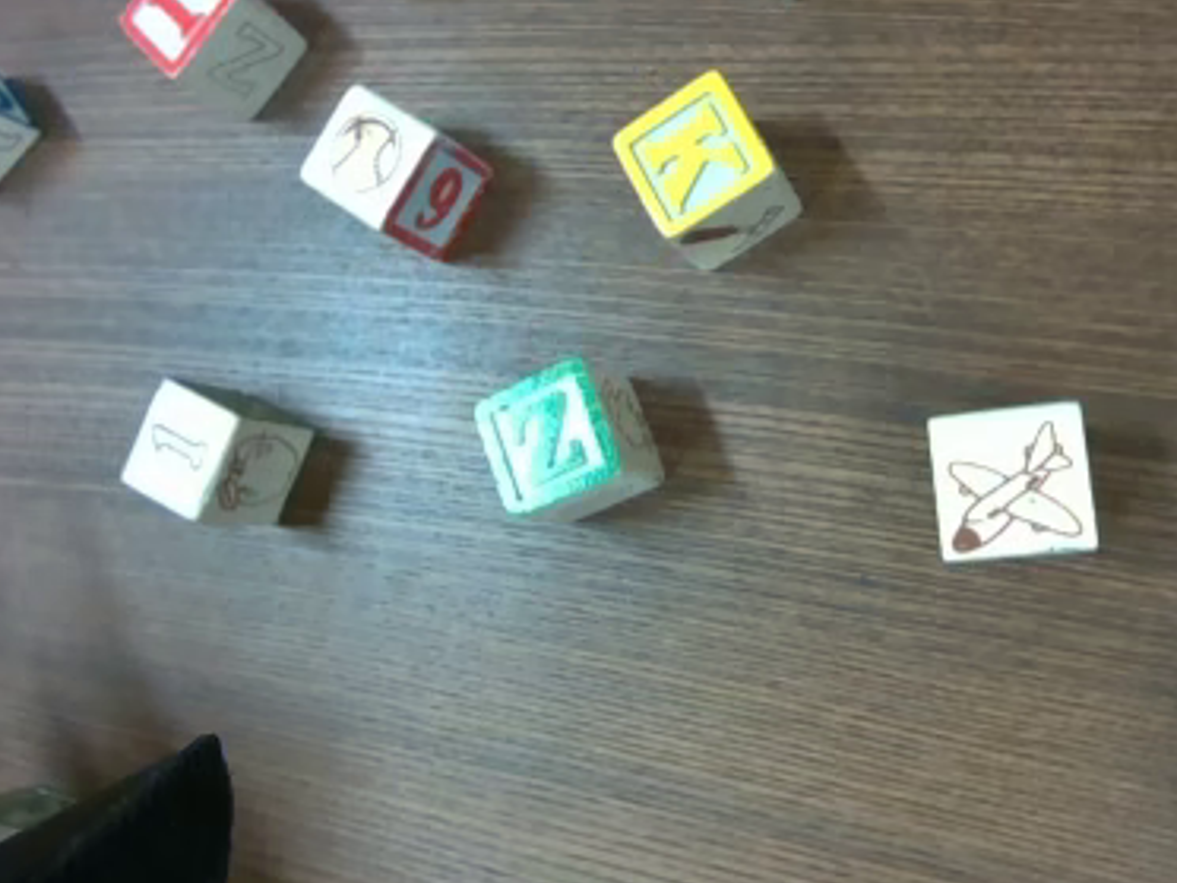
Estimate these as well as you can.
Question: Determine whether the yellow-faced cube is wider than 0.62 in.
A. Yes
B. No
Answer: A

